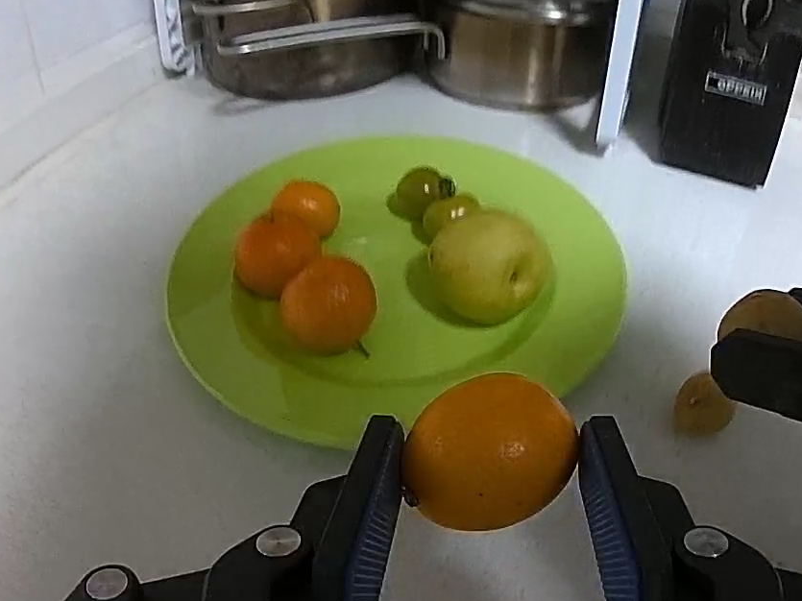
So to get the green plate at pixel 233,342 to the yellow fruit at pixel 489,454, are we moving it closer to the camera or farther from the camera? closer
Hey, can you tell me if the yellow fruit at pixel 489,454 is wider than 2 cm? yes
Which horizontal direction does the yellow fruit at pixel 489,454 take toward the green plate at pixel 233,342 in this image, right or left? left
